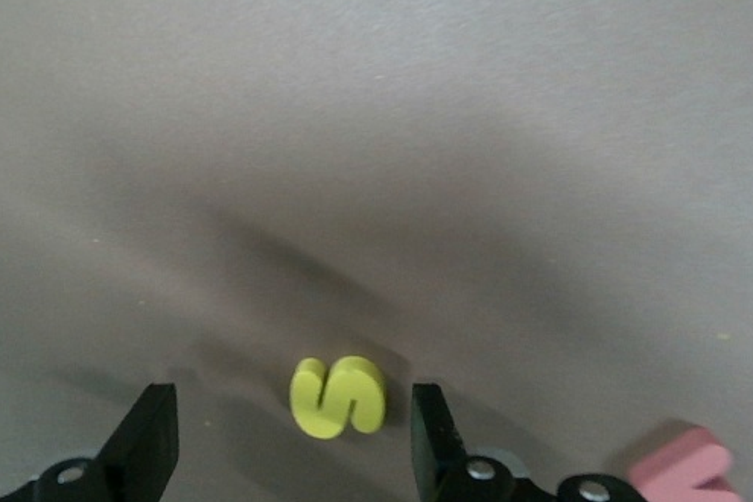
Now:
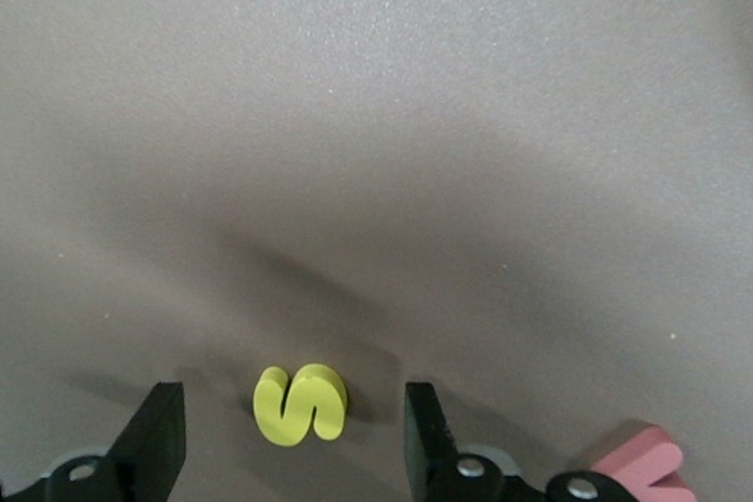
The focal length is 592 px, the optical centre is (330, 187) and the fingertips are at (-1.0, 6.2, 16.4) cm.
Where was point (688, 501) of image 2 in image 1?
out of view
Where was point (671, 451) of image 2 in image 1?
[718, 453]
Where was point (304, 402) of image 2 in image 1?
[342, 394]
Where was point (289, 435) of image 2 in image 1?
[327, 428]
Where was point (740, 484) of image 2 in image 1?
out of view
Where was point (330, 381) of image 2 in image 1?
[370, 373]
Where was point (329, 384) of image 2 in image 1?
[369, 376]
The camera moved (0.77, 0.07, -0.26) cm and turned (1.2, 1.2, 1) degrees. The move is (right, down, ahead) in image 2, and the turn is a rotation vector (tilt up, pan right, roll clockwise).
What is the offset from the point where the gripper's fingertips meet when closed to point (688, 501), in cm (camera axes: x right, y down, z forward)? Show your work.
In image 1: out of view, so can't triangulate
Depth ~ 15.0 cm
Right of the camera ~ 9.2 cm
Down from the camera ~ 8.1 cm
Offset = (right, down, depth) - fingertips = (9.2, 8.1, 15.0) - (-1.0, 6.2, 16.4) = (10.2, 1.9, -1.4) cm
Between the fingers? no
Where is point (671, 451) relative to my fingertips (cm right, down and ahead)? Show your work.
In image 1: (718, 453)
Lens distortion: small
With the camera's turn undone = (718, 453) rotated by (-1.2, -1.2, -1) degrees = (709, 458)
Parallax in x = 709 - 671 = 38 px
Pixels from centre = 709 - 330 = 379 px
Depth = (focal length * move right - pixels from centre * move ahead) / parallax = (592 * 0.77 - 379 * (-0.26)) / 38 = (455.84 - (-98.54)) / 38 = 554.38 / 38 = 14.6 cm
Right of the camera = (x - centre x) * depth / focal length = (671 - 330) * 14.6 / 592 = 8.4 cm
Down from the camera = (y - centre y) * depth / focal length = (451 - 187) * 14.6 / 592 = 6.5 cm
Offset = (right, down, depth) - fingertips = (8.4, 6.5, 14.6) - (-1.0, 6.2, 16.4) = (9.4, 0.3, -1.8) cm
Between the fingers? no
